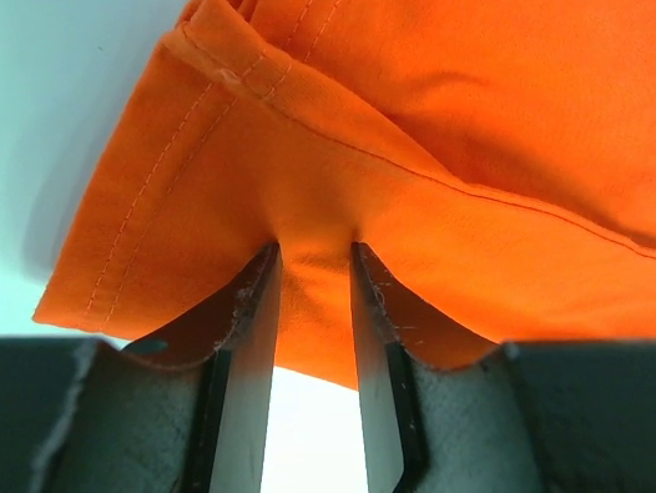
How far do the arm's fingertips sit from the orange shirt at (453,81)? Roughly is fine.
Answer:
approx. 6 centimetres
